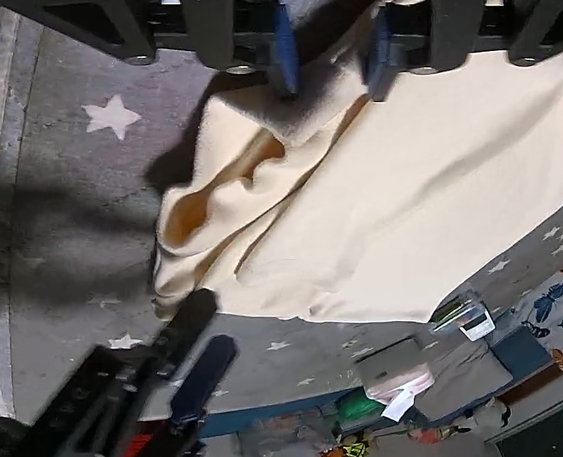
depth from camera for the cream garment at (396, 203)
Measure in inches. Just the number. 10.2
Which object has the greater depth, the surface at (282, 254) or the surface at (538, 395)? surface at (538, 395)
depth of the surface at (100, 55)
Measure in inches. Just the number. 5.7
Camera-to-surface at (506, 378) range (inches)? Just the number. 82.1
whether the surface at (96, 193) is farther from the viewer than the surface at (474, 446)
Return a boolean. False
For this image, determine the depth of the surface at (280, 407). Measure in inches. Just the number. 77.8
